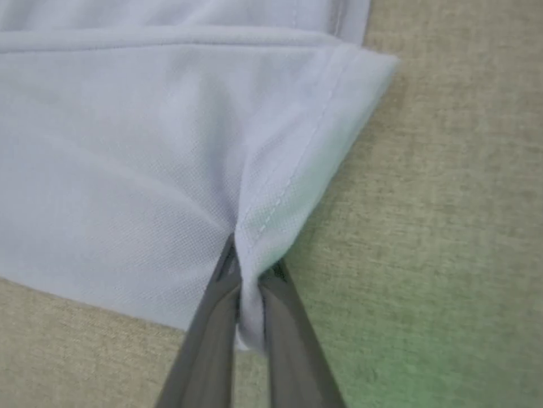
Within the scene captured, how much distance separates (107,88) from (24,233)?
70 mm

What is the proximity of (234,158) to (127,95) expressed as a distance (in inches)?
1.98

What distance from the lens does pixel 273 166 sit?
0.284 feet

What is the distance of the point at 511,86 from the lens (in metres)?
0.09

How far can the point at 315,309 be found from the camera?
94 millimetres

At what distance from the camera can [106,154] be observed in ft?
0.34

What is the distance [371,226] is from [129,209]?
0.281ft

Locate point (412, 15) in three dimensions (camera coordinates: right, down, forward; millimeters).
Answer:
(47, -63, 95)

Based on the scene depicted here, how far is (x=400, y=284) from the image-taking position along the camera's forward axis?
0.294 ft

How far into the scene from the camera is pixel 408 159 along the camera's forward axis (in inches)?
3.56

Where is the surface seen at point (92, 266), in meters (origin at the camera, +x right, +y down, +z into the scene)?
(-0.070, 0.024, 0.103)

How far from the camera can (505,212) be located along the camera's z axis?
86mm

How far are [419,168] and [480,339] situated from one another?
55 millimetres

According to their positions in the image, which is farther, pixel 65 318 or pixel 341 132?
pixel 65 318

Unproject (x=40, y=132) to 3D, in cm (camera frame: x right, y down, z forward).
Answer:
(-9.7, -3.0, 10.8)

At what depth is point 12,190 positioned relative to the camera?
0.356 ft

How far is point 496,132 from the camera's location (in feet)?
0.29

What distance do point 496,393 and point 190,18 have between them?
0.524 feet

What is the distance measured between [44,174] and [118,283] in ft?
0.18

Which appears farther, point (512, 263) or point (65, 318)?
point (65, 318)
